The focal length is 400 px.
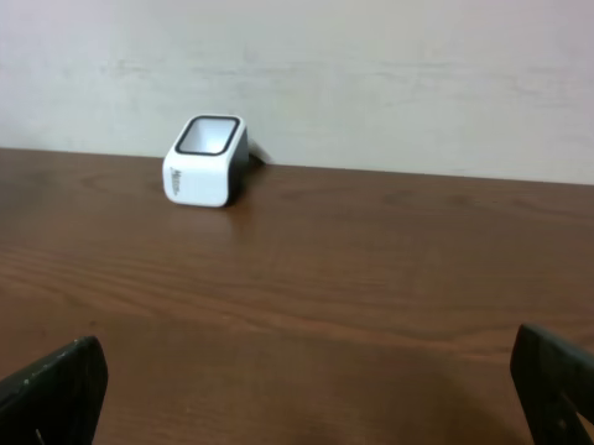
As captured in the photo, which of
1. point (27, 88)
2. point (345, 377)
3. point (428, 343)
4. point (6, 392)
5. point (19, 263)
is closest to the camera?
point (6, 392)

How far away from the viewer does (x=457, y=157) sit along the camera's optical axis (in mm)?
571

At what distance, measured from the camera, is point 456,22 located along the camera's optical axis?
19.31 inches

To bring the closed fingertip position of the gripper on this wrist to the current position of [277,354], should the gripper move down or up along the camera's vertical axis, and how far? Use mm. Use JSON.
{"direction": "down", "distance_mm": 68}

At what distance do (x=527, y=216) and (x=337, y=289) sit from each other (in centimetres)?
27.3

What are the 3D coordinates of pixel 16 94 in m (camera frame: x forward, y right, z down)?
(0.679, -0.475, -0.217)

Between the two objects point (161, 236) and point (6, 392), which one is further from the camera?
point (161, 236)

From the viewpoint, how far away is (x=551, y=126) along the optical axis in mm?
523

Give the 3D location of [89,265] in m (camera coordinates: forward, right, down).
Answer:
(0.419, -0.216, 0.045)

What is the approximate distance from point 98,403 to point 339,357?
0.787 feet

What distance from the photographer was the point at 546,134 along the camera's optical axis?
20.81 inches

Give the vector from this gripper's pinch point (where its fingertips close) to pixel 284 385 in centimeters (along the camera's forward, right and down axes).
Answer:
(19.2, -1.0, 8.2)

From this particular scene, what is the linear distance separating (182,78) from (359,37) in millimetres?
267

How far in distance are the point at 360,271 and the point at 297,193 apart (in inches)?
7.41

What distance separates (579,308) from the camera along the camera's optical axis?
34.5 centimetres

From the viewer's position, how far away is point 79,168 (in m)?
0.642

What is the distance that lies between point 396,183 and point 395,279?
22.3 centimetres

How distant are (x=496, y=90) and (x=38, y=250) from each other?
58.7 centimetres

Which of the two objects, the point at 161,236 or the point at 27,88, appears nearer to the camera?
the point at 161,236

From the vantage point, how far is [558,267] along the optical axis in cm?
39.5

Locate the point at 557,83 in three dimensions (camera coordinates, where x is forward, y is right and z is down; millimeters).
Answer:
(498, 329, -176)

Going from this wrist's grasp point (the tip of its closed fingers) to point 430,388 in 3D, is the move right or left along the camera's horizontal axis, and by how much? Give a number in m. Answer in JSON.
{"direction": "right", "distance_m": 0.093}

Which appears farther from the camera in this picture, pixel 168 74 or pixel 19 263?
pixel 168 74

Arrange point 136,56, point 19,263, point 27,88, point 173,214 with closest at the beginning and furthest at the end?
point 19,263, point 173,214, point 136,56, point 27,88

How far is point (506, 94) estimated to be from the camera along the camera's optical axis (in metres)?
0.517

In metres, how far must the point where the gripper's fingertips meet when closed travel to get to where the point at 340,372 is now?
0.217

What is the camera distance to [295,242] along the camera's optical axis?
445 mm
